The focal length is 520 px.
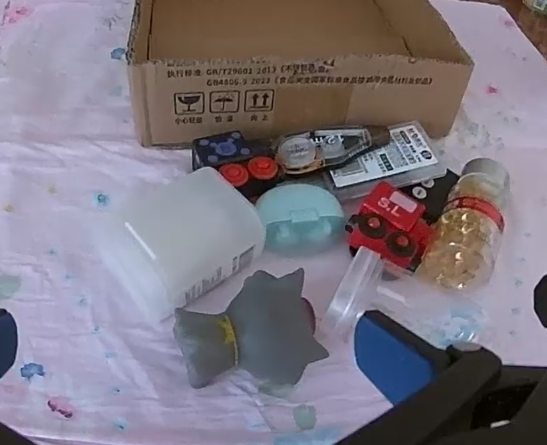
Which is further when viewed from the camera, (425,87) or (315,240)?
(425,87)

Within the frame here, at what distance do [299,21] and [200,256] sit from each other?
0.31 meters

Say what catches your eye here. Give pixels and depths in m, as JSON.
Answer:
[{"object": "capsule bottle", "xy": [468, 235], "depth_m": 0.307}, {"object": "grey spiky toy", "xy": [251, 335], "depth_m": 0.252}, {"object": "cardboard box", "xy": [295, 94], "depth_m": 0.351}, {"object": "red toy truck", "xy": [389, 219], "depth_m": 0.322}, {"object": "frosted container", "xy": [185, 235], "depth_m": 0.282}]

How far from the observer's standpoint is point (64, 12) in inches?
18.78

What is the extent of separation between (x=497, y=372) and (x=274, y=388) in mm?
197

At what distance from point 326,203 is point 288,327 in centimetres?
10.2

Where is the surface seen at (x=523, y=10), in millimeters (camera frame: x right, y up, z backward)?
(356, 279, -614)

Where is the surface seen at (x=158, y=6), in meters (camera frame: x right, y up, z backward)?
(-0.111, 0.218, -0.481)

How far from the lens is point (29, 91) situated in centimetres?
39.4

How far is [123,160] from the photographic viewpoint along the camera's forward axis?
36.2cm

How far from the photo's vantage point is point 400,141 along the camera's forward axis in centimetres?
37.2

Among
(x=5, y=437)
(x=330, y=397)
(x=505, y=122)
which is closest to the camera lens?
(x=5, y=437)

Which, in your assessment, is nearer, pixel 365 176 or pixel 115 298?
pixel 115 298

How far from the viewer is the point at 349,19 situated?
500mm

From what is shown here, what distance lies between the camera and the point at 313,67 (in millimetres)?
335

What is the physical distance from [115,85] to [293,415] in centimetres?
30.3

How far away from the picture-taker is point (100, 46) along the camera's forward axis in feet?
1.47

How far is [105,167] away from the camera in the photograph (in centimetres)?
35.6
